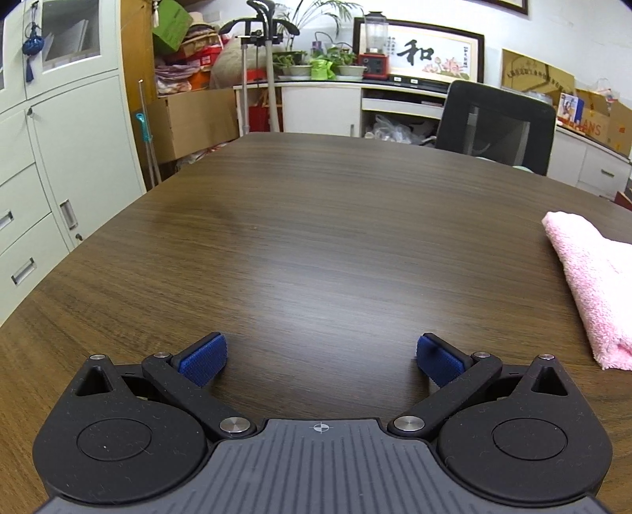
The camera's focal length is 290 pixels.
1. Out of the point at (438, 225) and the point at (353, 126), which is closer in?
point at (438, 225)
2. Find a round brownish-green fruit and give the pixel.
Can't see any round brownish-green fruit.
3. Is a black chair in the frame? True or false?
True.
